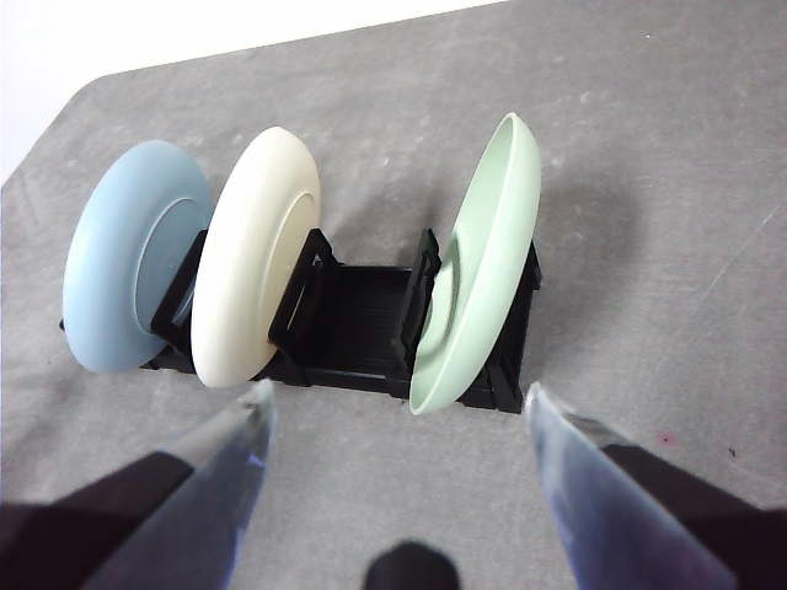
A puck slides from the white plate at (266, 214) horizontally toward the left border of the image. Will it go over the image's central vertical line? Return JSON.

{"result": "no"}

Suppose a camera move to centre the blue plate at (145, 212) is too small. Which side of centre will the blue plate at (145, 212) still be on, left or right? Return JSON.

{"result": "left"}

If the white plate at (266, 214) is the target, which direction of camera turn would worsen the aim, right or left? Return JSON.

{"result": "right"}

